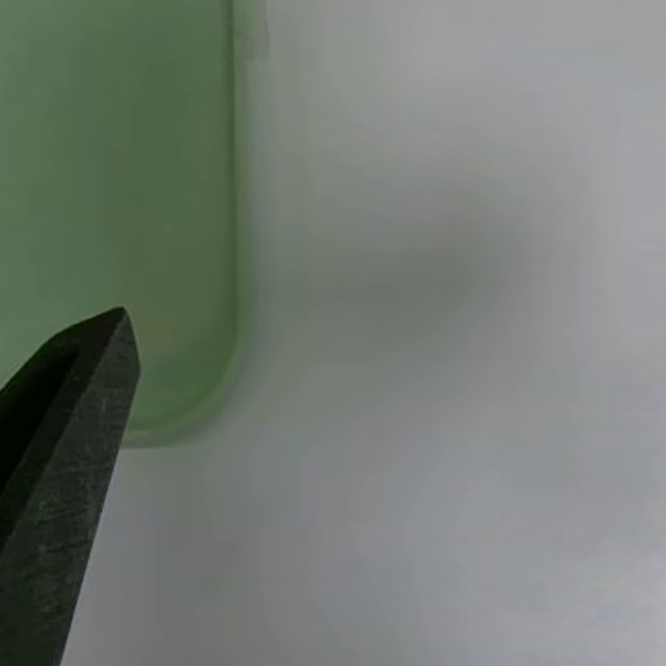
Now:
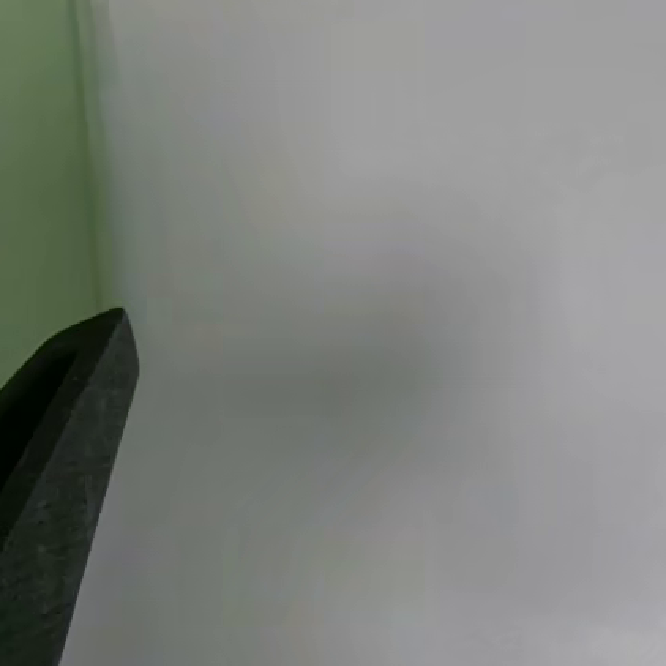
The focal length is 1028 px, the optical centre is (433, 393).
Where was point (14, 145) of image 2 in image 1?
[158, 114]
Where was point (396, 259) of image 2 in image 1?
[541, 267]
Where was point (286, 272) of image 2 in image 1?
[426, 270]
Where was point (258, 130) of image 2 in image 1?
[409, 118]
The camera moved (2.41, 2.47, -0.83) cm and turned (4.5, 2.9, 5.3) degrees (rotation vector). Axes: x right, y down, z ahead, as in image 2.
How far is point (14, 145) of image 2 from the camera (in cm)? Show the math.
In image 1: (158, 114)
Lens distortion: small
Without the rotation = (158, 114) rotated by (-4.5, -2.9, -5.3) degrees = (86, 224)
Parallax in y = 224 - 145 = 79 px
Pixels from centre = 224 - 393 = -169 px
Depth = (focal length · move down - pixels from centre · move ahead) / parallax = (1028 · 2.47 - (-169) · (-0.83)) / 79 = (2539.16 - 140.27) / 79 = 2398.89 / 79 = 30.4 cm
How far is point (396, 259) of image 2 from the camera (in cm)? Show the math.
In image 1: (541, 267)
Lens distortion: small
Without the rotation = (541, 267) rotated by (-4.5, -2.9, -5.3) degrees = (480, 342)
Parallax in x = 480 - 396 = 84 px
Pixels from centre = 480 - 433 = 47 px
Depth = (focal length · move right - pixels from centre · move ahead) / parallax = (1028 · 2.41 - 47 · (-0.83)) / 84 = (2477.48 - (-39.01)) / 84 = 2516.49 / 84 = 30.0 cm
